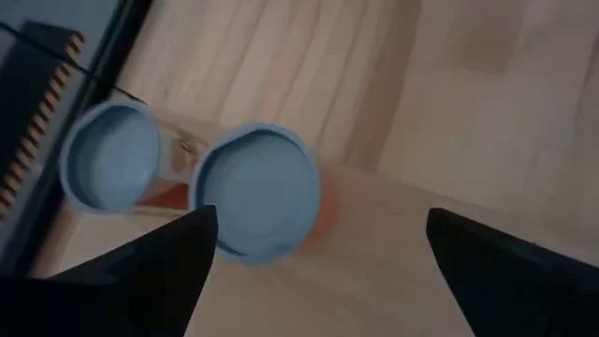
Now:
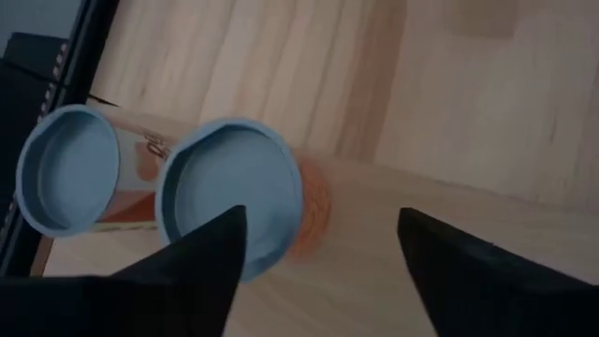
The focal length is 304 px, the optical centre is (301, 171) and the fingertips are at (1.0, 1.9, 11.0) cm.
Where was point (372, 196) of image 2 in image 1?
[377, 202]
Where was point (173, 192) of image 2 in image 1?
[203, 185]
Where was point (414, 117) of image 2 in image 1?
[416, 134]
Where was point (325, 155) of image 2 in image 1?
[333, 162]
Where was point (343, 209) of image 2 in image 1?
[348, 211]
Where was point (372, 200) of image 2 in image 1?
[377, 206]
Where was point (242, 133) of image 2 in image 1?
[272, 138]
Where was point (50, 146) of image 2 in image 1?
[91, 135]
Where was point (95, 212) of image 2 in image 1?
[133, 195]
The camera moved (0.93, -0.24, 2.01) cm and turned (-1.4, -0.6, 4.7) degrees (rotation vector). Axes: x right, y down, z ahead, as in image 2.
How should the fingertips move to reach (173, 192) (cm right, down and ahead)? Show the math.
Match in image 1: (203, 185)
Lens distortion: small
With the camera's turn undone = (203, 185) rotated by (1.4, 0.6, -4.7) degrees = (208, 185)
Shift in x = 208 - 173 = 35 px
Pixels from centre = 208 - 301 = -93 px
Depth = (focal length × move right - pixels from centre × move ahead) / shift = (304 × 0.93 - (-93) × 2.01) / 35 = (282.72 - (-186.93)) / 35 = 469.65 / 35 = 13.4 cm
Right of the camera = (x - centre x) × depth / focal length = (173 - 301) × 13.4 / 304 = -5.6 cm
Down from the camera = (y - centre y) × depth / focal length = (192 - 171) × 13.4 / 304 = 0.9 cm
From the fingertips = (right, down, depth) - fingertips = (-5.6, 0.9, 13.4) - (1.0, 1.9, 11.0) = (-6.6, -1.0, 2.4) cm
Between the fingers? no
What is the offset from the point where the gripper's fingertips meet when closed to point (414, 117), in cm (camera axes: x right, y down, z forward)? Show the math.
Match in image 1: (416, 134)
Lens distortion: small
With the camera's turn undone = (416, 134) rotated by (1.4, 0.6, -4.7) degrees = (416, 117)
Shift in x = 416 - 414 = 2 px, too small to triangulate
Depth by eye ≈ 20.0 cm
Right of the camera = (x - centre x) × depth / focal length = (414 - 301) × 20.0 / 304 = 7.4 cm
Down from the camera = (y - centre y) × depth / focal length = (117 - 171) × 20.0 / 304 = -3.6 cm
From the fingertips = (right, down, depth) - fingertips = (7.4, -3.6, 20.0) - (1.0, 1.9, 11.0) = (6.4, -5.5, 9.0) cm
Between the fingers? no
